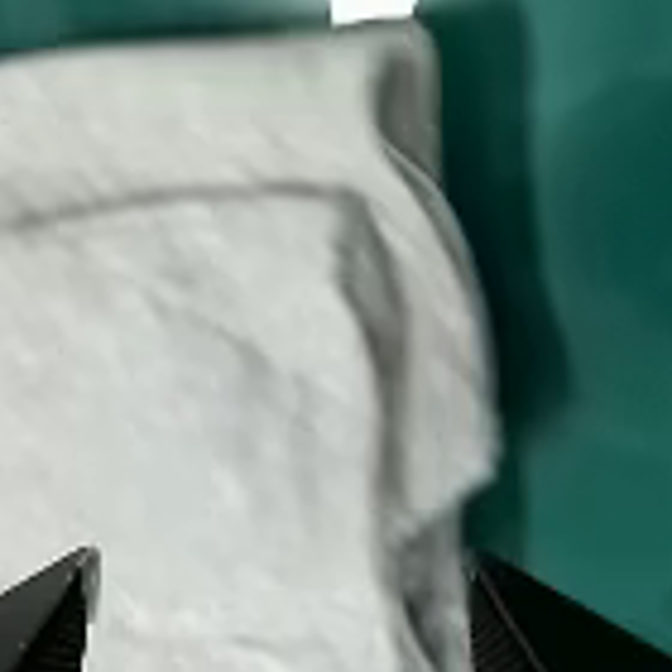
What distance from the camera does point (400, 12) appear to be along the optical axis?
0.655ft

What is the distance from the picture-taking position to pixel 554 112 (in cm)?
19.7

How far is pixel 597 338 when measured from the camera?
21.1 centimetres

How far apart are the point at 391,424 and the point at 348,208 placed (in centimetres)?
4.6

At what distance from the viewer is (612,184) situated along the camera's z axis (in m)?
0.20

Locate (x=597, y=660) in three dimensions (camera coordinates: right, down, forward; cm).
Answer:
(2.9, 3.6, 12.5)

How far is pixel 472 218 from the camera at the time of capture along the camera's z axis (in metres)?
0.21

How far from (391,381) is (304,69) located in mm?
64

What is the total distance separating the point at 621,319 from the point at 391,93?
0.191 feet

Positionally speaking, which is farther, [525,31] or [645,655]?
[525,31]

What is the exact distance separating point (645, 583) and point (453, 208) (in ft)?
0.28

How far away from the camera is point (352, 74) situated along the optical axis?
200 millimetres

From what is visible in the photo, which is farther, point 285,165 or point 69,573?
point 285,165

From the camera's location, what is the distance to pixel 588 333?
0.21 m

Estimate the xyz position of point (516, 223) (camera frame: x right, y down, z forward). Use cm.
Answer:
(3.3, -2.0, 20.8)

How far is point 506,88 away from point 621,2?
0.02 meters

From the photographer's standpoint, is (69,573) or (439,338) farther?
(439,338)

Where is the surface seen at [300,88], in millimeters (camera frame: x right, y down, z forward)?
(-7, -45, 206)

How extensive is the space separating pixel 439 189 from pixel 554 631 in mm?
98

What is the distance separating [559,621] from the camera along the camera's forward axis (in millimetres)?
136

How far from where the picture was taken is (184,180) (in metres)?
0.23
